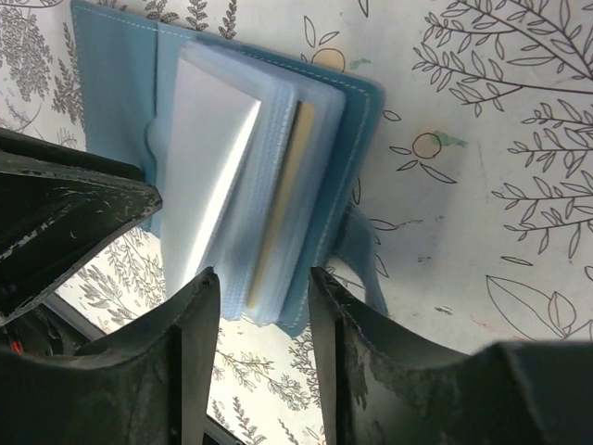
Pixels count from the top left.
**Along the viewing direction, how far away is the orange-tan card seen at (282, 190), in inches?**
Approximately 5.3 inches.

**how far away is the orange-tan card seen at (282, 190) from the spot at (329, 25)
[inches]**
2.2 inches

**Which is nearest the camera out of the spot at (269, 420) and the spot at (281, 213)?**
It's the spot at (281, 213).

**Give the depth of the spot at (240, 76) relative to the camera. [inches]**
I'd say 5.0 inches.

